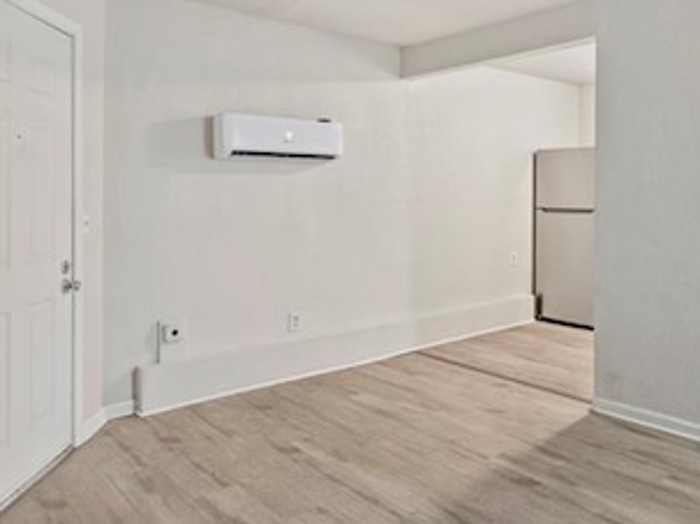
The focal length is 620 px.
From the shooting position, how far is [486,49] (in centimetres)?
396

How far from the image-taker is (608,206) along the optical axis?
3.25 m

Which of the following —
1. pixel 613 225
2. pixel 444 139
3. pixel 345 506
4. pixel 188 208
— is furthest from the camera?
pixel 444 139

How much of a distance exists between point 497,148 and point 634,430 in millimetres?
3060

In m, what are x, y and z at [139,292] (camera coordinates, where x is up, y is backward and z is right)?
(-0.14, -3.84, -1.13)

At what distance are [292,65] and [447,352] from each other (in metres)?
2.46

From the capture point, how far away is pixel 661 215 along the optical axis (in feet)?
9.79

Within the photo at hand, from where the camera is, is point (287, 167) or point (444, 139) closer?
point (287, 167)

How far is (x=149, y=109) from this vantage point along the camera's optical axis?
3756 mm

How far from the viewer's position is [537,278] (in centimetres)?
594

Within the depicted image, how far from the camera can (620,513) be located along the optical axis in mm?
2350

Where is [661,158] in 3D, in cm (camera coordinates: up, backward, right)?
(54, -295, 165)

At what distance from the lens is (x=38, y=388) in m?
3.13

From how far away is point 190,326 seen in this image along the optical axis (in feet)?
13.2

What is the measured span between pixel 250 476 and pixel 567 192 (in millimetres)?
3961

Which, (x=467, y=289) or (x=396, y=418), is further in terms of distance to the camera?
(x=467, y=289)

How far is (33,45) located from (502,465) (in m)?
2.78

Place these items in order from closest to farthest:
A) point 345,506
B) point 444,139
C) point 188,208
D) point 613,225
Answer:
point 345,506 < point 613,225 < point 188,208 < point 444,139

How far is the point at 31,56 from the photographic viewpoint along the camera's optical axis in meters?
2.88

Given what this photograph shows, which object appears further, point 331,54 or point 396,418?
point 331,54

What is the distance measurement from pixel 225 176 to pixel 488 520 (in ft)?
8.47

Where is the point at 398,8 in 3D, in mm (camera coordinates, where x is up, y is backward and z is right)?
(1583, -3680, 313)

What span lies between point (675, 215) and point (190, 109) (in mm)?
2868
